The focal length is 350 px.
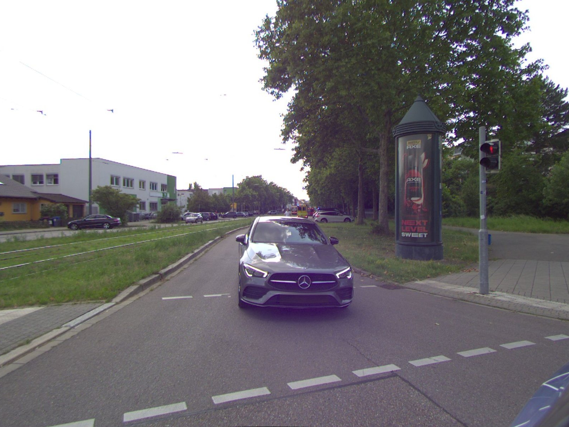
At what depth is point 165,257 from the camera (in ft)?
34.4

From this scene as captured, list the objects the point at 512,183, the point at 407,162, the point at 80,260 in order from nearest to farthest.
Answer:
the point at 80,260
the point at 407,162
the point at 512,183

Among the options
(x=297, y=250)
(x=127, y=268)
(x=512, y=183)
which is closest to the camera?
(x=297, y=250)

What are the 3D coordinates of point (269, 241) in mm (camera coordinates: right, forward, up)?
(-327, 7545, -581)

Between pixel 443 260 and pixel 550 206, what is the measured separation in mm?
28016

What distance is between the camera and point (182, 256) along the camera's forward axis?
36.2 ft

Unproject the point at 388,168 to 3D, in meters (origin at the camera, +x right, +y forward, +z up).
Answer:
(5.57, 19.16, 2.30)

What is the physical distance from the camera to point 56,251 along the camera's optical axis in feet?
43.5

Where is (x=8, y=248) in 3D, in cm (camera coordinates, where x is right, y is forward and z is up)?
(-1126, 1398, -136)

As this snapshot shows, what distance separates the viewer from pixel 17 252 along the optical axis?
13.0 metres

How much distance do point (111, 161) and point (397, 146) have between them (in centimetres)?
5296

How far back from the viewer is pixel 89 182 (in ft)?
169

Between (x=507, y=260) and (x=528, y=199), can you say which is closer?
(x=507, y=260)

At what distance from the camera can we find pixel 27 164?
172ft

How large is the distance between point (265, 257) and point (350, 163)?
34.9 meters

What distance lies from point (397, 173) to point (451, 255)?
3569 millimetres

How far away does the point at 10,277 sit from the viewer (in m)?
7.44

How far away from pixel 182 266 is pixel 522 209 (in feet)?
114

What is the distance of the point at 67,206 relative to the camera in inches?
1781

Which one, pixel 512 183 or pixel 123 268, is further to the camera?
pixel 512 183

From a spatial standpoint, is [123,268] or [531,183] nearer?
[123,268]

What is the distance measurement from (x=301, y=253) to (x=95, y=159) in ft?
179

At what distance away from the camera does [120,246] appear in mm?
15038
